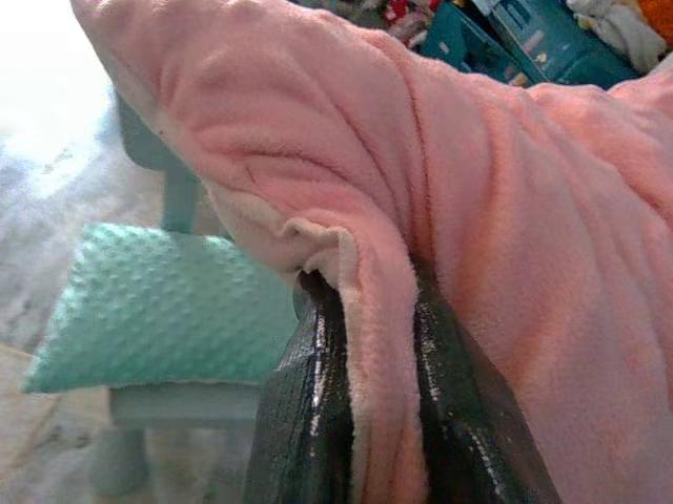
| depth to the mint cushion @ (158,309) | 0.49 metres |
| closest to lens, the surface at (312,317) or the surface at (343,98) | the surface at (312,317) |
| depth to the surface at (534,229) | 0.10 metres |
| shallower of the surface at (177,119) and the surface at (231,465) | the surface at (177,119) |
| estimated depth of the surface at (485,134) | 0.11 metres |
